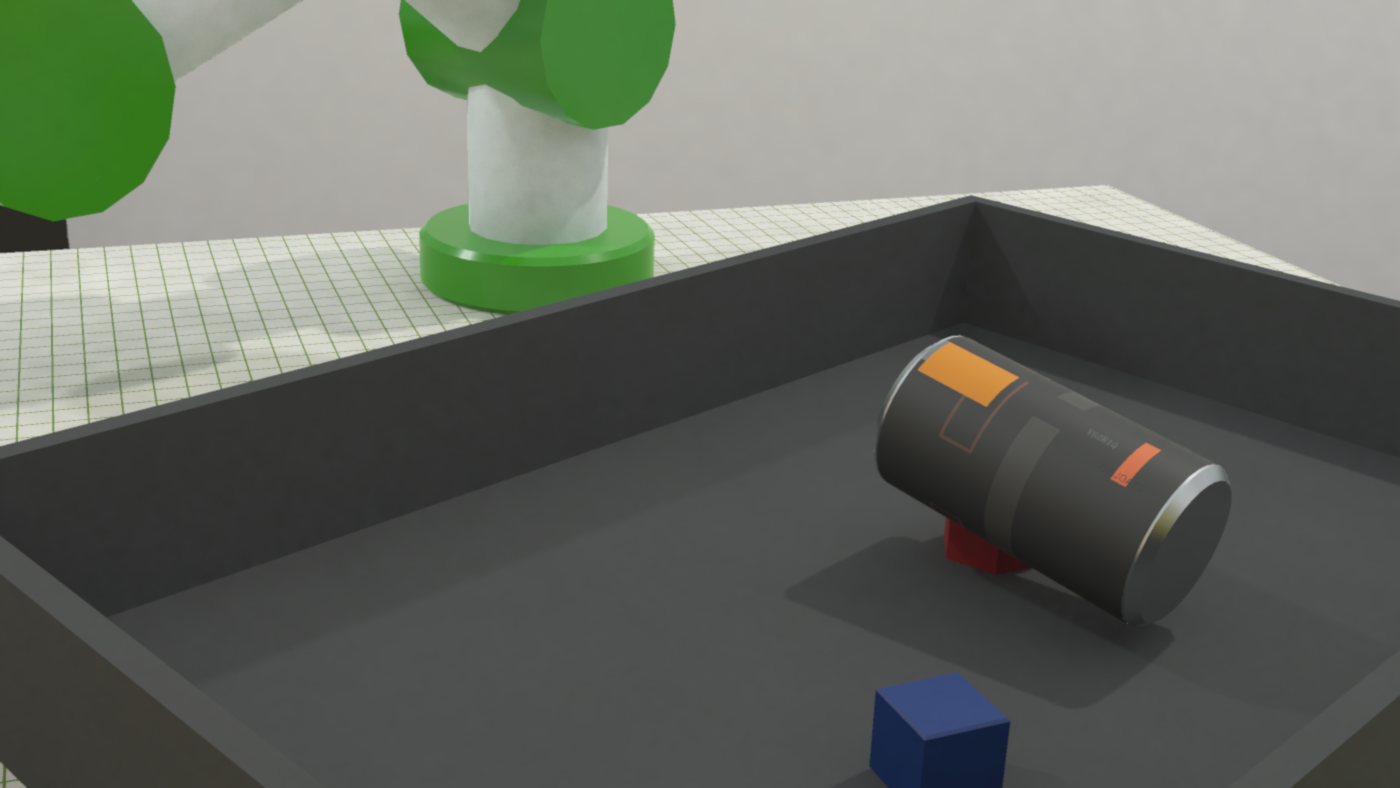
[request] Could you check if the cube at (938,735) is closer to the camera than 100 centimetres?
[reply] yes
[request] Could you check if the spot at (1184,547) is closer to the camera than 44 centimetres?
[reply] no
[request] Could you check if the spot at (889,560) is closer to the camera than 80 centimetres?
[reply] yes
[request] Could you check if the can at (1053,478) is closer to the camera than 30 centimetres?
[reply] no
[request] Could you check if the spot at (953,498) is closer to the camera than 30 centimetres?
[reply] no
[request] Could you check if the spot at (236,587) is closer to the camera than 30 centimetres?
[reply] no
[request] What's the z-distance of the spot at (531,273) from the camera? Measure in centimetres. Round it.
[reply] 93 centimetres
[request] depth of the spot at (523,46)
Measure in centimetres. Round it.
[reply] 89 centimetres
